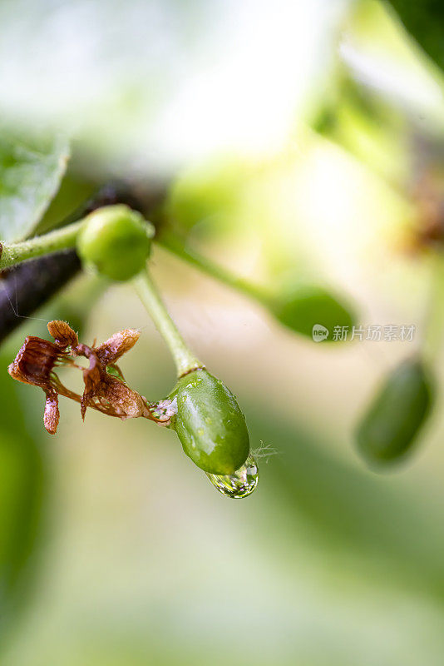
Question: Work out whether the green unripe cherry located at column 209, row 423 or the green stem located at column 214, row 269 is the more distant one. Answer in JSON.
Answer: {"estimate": "green stem"}

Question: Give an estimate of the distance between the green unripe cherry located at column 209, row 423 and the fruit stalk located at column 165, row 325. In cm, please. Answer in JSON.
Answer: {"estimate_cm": 1.3}

